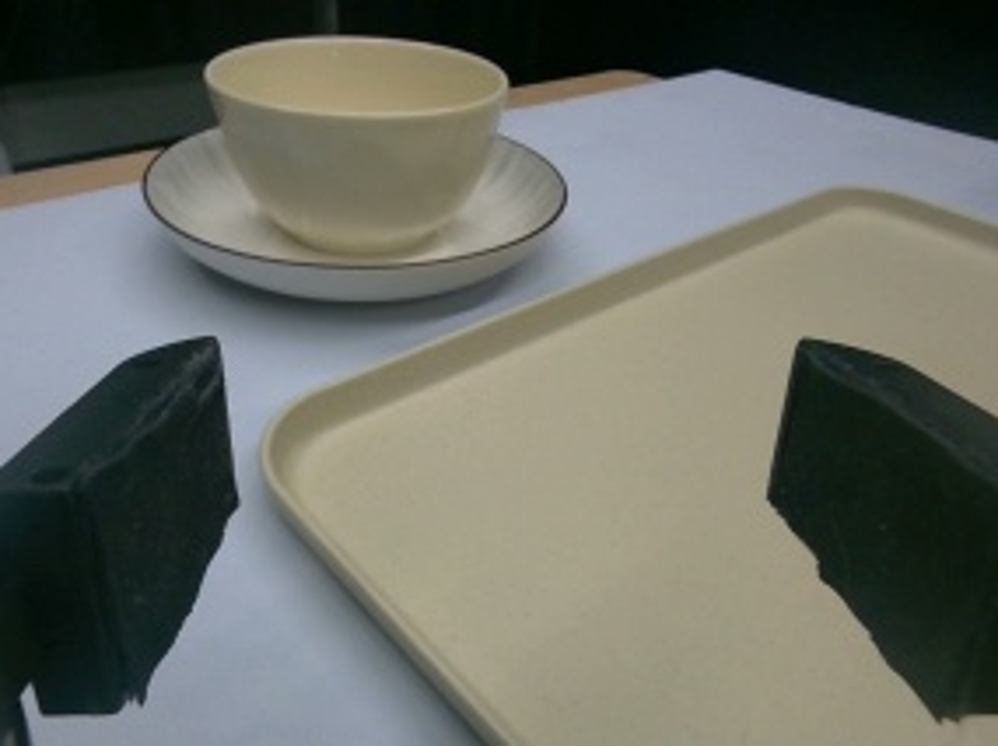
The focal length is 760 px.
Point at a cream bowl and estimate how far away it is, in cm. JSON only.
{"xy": [330, 162], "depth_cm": 27.1}
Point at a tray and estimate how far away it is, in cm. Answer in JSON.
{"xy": [516, 481], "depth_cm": 21.9}
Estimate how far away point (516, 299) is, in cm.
31.1
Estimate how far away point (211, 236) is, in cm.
32.2
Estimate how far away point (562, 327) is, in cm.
28.9
